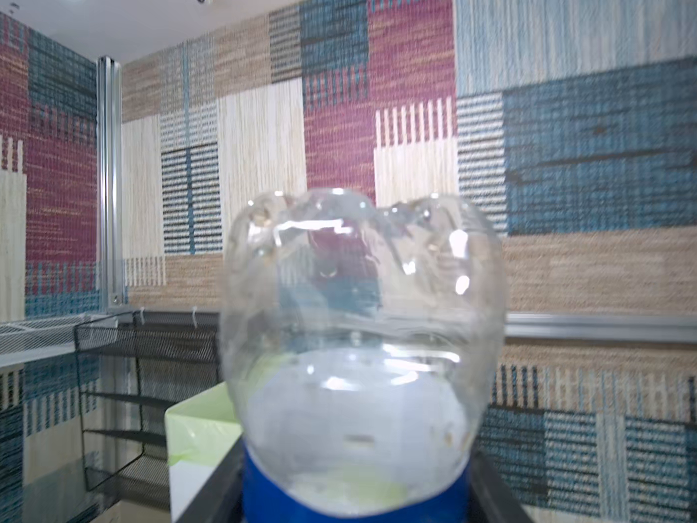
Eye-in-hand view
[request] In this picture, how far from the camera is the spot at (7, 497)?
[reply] It's 0.627m away.
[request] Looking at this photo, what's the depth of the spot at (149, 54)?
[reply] About 0.751m from the camera.
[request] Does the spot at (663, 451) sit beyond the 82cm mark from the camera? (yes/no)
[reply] No.
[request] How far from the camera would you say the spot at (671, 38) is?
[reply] It's roughly 0.442m from the lens.
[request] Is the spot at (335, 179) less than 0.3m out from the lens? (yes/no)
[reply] No.
